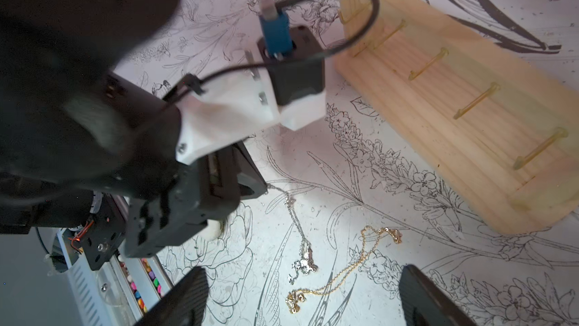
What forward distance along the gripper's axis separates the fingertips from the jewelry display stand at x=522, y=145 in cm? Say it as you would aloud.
Eleven centimetres.
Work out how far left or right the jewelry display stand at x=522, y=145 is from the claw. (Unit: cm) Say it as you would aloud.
Right eighteen centimetres.
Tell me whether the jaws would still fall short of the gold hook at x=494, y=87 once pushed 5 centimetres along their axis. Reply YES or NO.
YES.
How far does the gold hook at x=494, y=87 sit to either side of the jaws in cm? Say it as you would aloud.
Right twelve centimetres.
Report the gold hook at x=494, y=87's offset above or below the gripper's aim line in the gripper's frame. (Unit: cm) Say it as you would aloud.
Up six centimetres.
